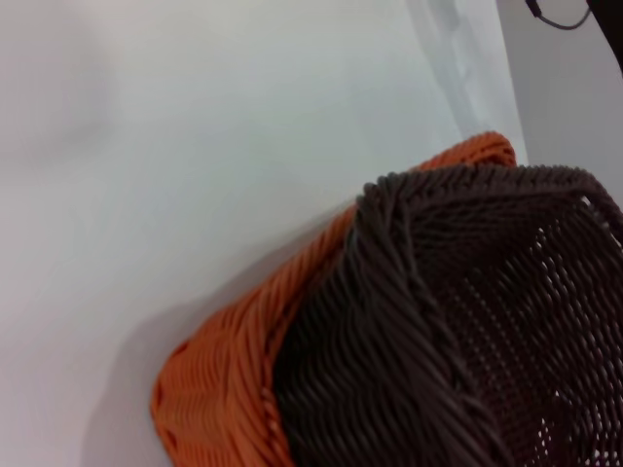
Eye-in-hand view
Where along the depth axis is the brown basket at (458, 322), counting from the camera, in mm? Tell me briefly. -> 412 mm from the camera.
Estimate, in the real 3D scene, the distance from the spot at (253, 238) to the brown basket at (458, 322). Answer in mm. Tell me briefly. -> About 171 mm, straight-line.
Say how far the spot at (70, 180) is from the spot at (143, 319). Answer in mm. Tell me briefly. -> Somewhere around 67 mm.
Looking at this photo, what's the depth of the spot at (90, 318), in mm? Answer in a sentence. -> It's roughly 243 mm from the lens.
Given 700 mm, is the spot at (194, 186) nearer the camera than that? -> yes
